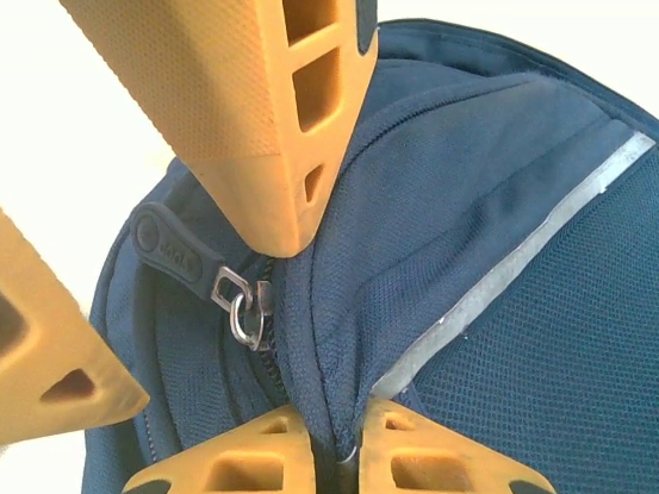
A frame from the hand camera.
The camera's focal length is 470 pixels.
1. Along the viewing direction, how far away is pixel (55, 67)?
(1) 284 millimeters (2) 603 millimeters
(1)
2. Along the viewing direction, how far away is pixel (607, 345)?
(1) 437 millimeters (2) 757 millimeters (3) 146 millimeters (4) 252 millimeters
(3)
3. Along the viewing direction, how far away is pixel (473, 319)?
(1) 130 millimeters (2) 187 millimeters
(1)
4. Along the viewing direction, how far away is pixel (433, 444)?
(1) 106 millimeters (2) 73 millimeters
(2)
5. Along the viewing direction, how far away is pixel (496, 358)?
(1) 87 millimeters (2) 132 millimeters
(2)
